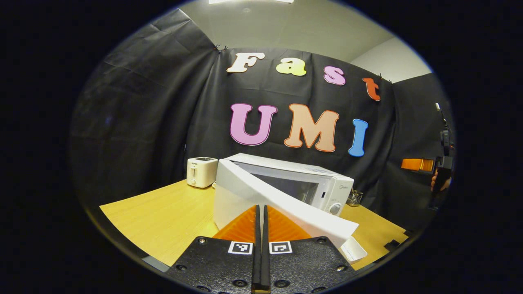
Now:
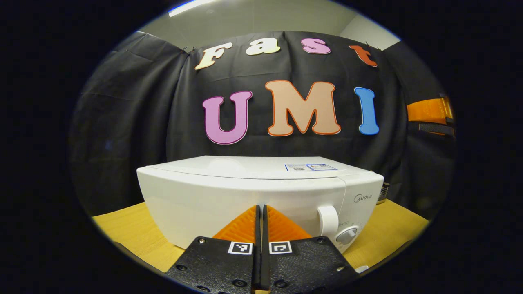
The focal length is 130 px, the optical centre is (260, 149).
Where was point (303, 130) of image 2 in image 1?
[309, 146]
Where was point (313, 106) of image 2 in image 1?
[319, 129]
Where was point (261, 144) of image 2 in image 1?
[275, 150]
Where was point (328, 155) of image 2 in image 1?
[323, 166]
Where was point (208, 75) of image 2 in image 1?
[240, 81]
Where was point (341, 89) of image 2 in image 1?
[343, 118]
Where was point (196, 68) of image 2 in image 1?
[228, 70]
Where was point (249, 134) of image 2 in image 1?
[268, 141]
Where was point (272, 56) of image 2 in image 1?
[298, 79]
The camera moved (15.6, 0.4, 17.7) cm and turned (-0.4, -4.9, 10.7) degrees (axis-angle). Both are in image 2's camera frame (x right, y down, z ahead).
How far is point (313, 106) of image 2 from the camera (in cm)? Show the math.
In image 1: (319, 129)
Lens distortion: too large to triangulate
Estimated depth: about 52.5 cm
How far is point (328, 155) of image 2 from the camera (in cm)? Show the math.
In image 1: (323, 166)
Lens distortion: too large to triangulate
Estimated depth: about 53.7 cm
